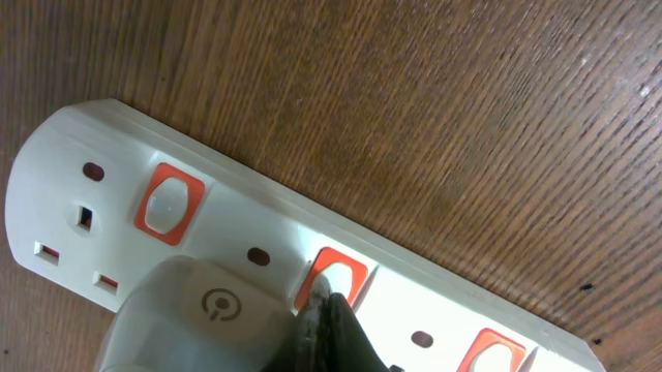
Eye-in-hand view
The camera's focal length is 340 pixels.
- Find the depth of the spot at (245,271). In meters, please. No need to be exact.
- 0.10 m
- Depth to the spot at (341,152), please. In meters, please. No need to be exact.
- 0.11 m
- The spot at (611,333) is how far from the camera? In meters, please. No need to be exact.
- 0.12 m
